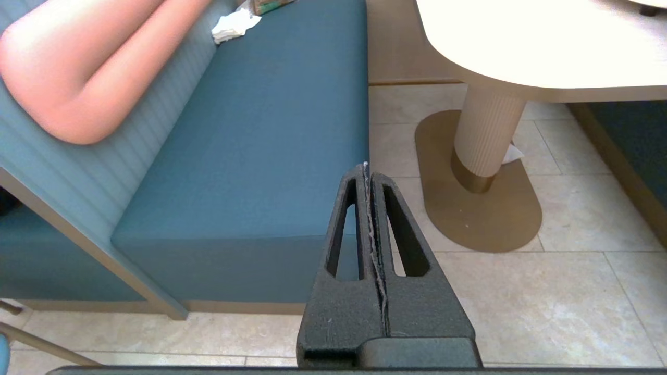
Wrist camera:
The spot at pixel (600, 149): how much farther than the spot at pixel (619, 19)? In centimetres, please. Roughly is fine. 79
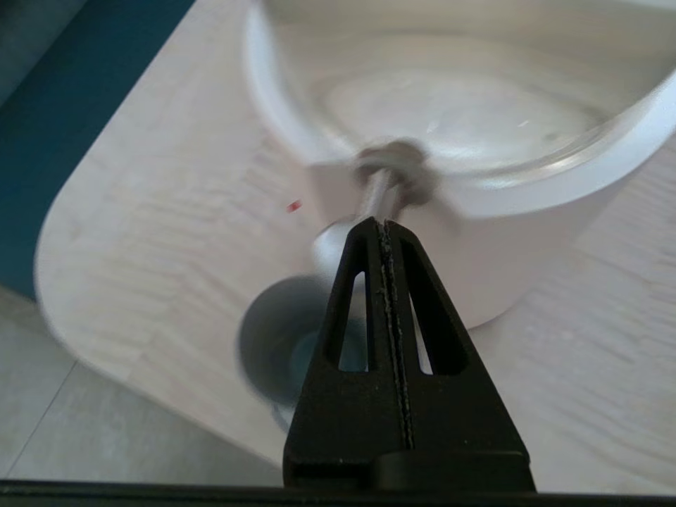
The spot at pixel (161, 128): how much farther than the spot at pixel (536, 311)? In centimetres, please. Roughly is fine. 13
